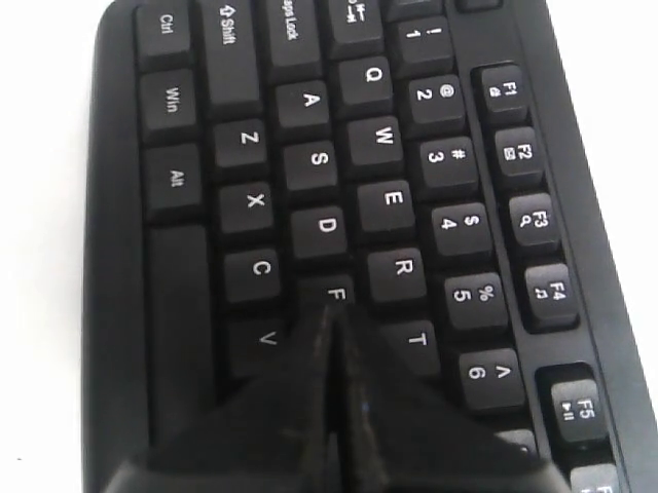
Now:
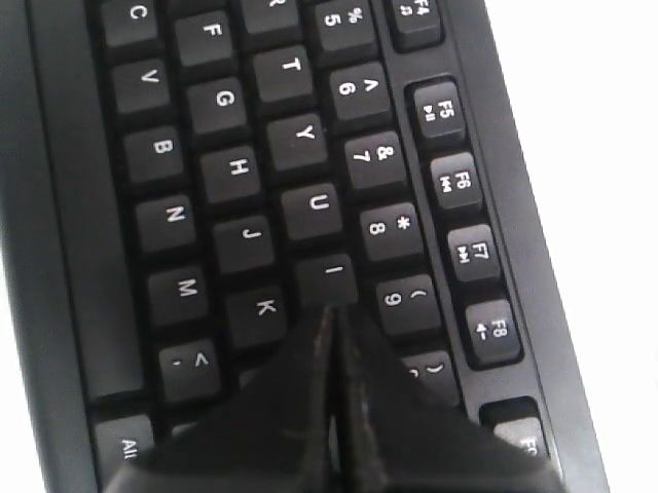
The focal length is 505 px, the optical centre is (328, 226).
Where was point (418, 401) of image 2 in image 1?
on the gripper
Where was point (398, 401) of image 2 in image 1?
on the gripper
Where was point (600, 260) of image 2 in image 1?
out of view
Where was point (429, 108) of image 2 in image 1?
[567, 405]
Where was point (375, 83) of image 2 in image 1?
[507, 370]
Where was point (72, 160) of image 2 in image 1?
[177, 424]
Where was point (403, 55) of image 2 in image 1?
[534, 337]
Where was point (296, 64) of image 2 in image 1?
[422, 338]
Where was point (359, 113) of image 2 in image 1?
[489, 402]
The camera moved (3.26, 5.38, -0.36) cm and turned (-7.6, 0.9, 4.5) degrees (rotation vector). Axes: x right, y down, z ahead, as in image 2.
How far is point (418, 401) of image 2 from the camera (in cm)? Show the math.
Match in image 1: it moves with the camera, so can't triangulate
Depth ≈ 7.4 cm
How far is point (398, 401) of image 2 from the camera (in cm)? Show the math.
Match in image 1: it moves with the camera, so can't triangulate
Depth ≈ 7.4 cm
